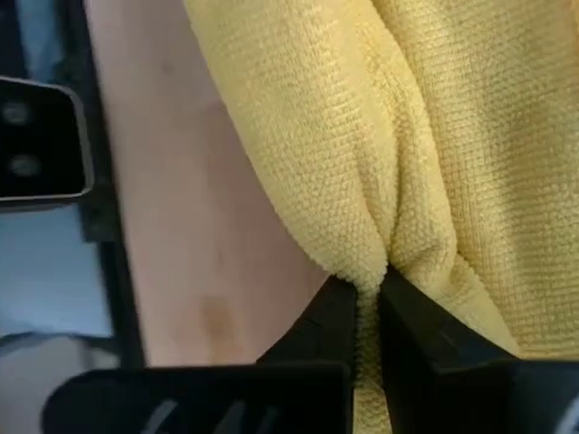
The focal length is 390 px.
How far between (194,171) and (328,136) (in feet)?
0.186

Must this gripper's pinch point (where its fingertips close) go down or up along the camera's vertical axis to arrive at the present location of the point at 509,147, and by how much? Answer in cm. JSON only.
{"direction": "up", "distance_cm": 3.7}

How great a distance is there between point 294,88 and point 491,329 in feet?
0.259

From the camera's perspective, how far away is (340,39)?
0.331 ft

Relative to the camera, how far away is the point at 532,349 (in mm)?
94

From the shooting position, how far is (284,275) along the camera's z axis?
0.126 metres

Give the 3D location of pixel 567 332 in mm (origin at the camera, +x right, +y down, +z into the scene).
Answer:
(69, 29, 90)

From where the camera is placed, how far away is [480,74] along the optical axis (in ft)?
0.328

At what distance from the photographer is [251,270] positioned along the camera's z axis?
0.429ft

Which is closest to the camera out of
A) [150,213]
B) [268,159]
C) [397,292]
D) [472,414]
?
[472,414]

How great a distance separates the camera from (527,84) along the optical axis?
95 mm

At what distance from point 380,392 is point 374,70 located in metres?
0.083

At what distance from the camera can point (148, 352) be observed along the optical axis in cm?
16.2

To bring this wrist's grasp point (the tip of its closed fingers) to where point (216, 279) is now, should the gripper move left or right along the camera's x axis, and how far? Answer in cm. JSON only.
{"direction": "left", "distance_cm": 4.6}

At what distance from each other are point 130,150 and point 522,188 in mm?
132

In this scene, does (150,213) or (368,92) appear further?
(150,213)

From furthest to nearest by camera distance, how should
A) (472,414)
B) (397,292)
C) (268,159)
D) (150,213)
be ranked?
(150,213) → (268,159) → (397,292) → (472,414)

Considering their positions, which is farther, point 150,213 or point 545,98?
point 150,213

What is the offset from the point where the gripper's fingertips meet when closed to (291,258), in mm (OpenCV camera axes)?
(-20, -6, 16)

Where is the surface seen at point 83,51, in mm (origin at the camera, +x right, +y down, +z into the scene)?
(-80, -65, 161)

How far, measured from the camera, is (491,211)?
99 millimetres

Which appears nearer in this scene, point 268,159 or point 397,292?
point 397,292

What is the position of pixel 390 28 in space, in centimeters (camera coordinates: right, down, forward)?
(2.8, -5.2, 10.6)

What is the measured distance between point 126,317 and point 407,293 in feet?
0.411

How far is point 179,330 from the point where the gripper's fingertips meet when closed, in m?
0.080

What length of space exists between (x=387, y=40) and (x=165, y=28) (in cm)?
7.9

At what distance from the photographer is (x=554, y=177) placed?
0.092 metres
